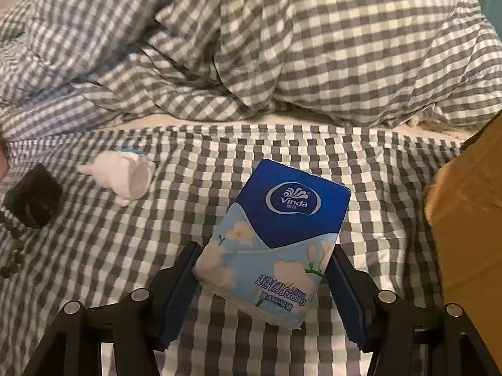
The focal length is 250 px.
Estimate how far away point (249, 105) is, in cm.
24.6
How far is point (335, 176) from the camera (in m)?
0.222
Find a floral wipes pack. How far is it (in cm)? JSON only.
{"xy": [267, 256], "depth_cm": 10.0}
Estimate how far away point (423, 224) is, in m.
0.192
